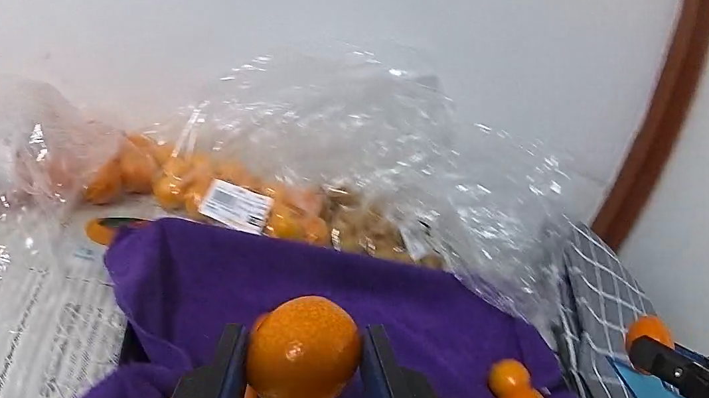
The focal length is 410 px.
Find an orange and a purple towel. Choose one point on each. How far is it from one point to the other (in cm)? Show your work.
Orange: pixel (304, 350), depth ≈ 10.6 cm
Purple towel: pixel (182, 278), depth ≈ 27.8 cm
Difference in the image plane ≈ 8.5 cm
Depth difference = 27.8 - 10.6 = 17.2 cm
Distance = √(difference in the image plane² + depth difference²) = √(8.5² + 17.2²) = 19.2 cm
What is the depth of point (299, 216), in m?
0.36
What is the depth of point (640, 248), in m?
0.54
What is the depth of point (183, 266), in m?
0.28
